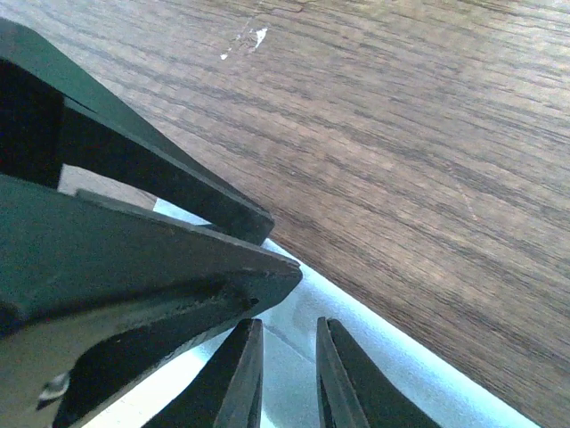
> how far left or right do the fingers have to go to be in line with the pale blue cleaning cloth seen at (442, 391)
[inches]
right by 1.6 inches
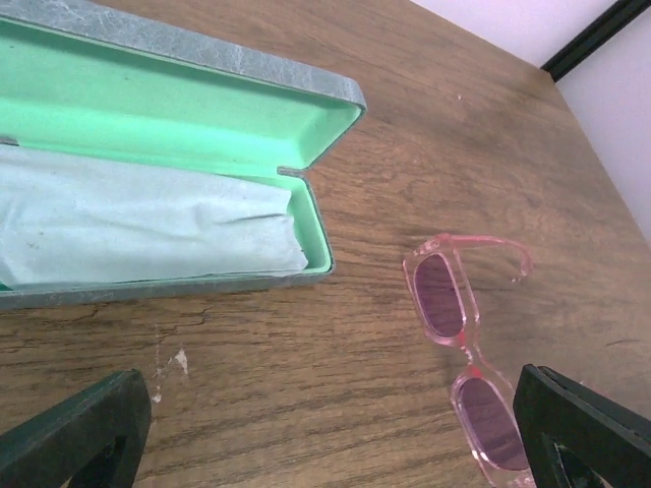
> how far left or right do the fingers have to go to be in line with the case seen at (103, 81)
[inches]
left by 3.4 inches
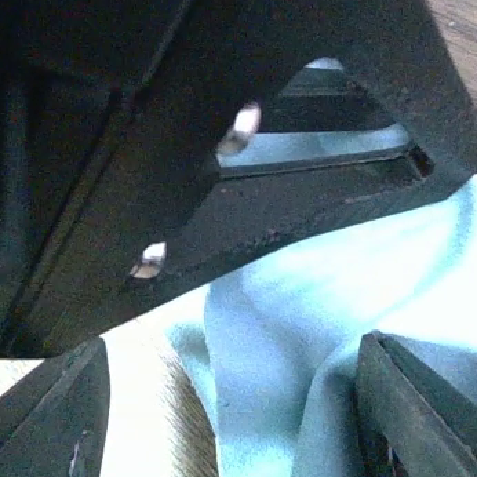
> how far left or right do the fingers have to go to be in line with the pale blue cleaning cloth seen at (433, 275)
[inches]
right by 1.5 inches
